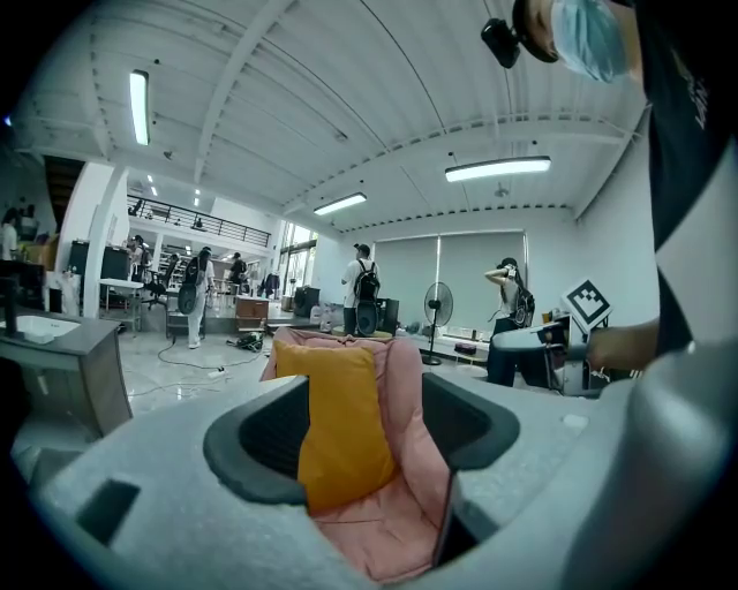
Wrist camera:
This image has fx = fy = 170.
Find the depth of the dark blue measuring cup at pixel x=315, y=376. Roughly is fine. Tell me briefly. I can't answer that: there isn't a dark blue measuring cup in the photo.
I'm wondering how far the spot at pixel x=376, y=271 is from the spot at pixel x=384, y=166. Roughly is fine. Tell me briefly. It's about 1.5 m.
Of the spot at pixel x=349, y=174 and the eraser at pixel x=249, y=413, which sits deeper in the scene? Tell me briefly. No eraser in view, so I can't say.
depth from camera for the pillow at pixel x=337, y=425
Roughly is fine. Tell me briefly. The camera is 0.4 m from the pillow at pixel x=337, y=425.
